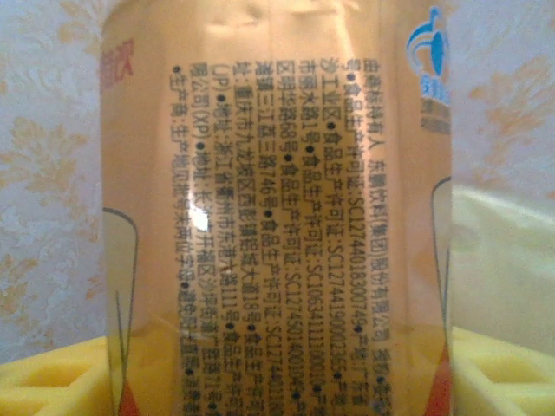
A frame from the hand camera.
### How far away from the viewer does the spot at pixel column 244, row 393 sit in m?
I'd say 0.062 meters.

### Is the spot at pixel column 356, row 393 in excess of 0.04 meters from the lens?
Yep

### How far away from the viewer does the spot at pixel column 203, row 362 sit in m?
0.062 meters or so.

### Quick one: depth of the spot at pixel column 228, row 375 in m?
Its depth is about 0.062 meters.

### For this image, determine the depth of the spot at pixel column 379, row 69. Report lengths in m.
It's roughly 0.065 meters from the lens.

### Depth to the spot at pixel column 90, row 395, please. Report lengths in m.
Close to 0.064 meters.

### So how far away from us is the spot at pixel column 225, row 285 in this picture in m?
Roughly 0.062 meters from the viewpoint.

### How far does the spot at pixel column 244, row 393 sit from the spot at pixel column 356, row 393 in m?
They're about 0.021 meters apart.

